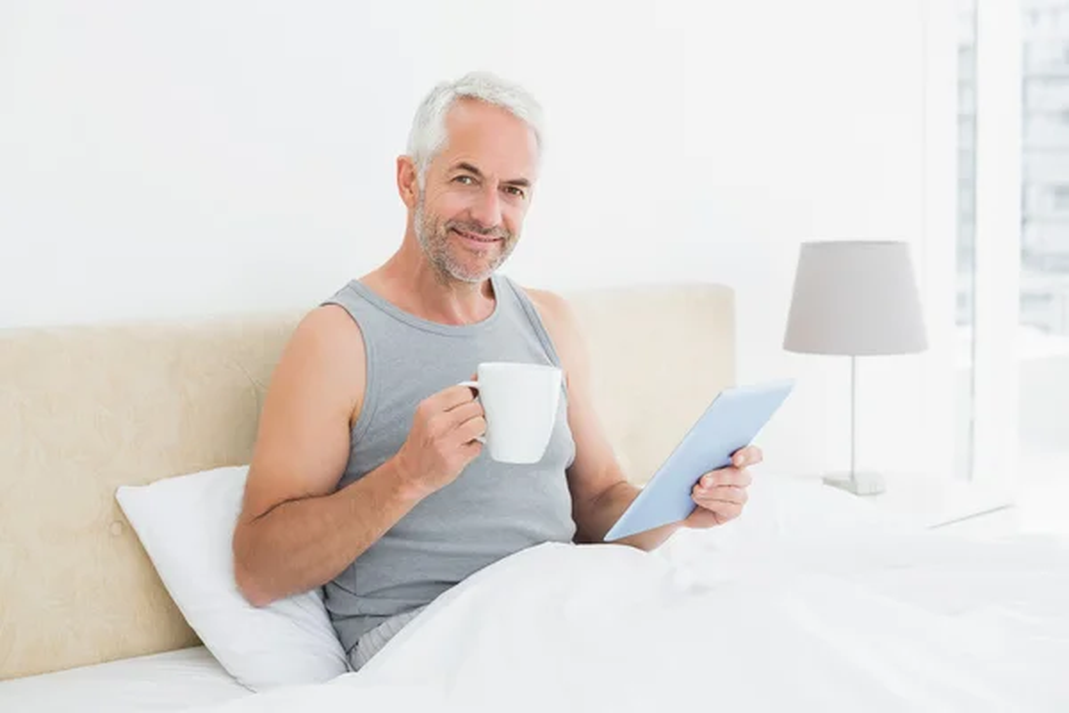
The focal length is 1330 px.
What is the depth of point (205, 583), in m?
1.737
